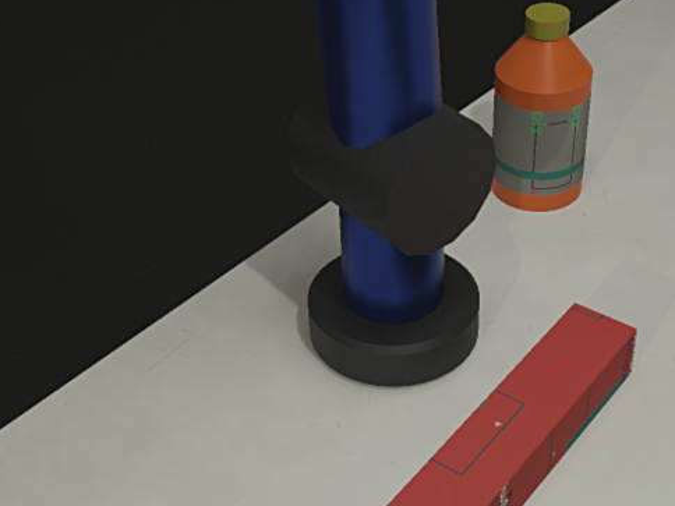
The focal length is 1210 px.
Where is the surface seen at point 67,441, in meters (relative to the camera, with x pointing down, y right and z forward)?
(0.114, -0.164, 0.733)

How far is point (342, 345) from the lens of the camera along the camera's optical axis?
0.744 m

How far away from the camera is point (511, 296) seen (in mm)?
820

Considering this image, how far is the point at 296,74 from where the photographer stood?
2.284m

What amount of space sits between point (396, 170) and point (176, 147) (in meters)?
1.493

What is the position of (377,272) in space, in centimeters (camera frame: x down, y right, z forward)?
(1.2, 2.4, 72.6)

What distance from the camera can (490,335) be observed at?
790 millimetres

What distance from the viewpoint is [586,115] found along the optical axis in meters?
0.860

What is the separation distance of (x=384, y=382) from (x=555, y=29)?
271 mm

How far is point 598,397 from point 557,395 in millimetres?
42

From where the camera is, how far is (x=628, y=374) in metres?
0.751

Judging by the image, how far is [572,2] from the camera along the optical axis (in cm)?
246.5

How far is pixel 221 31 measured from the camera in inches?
95.80

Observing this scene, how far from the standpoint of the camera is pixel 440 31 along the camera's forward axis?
239.3 cm

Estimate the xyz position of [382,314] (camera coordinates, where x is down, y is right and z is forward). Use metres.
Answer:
(0.038, 0.028, 0.746)
